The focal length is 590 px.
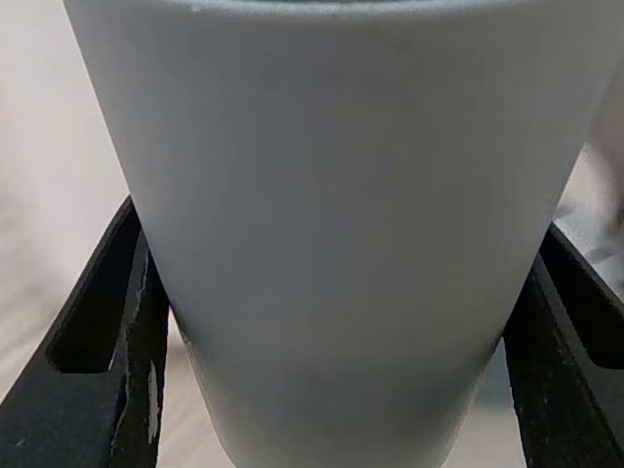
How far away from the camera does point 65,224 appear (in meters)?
0.301

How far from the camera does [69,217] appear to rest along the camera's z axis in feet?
0.969

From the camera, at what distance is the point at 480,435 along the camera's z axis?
0.279 m

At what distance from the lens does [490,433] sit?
0.278 meters

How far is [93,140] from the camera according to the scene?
9.86 inches

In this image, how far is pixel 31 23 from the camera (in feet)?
0.744

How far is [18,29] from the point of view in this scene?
233 mm

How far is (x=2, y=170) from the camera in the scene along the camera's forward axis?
0.456 m

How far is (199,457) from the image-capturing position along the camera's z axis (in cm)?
26.7
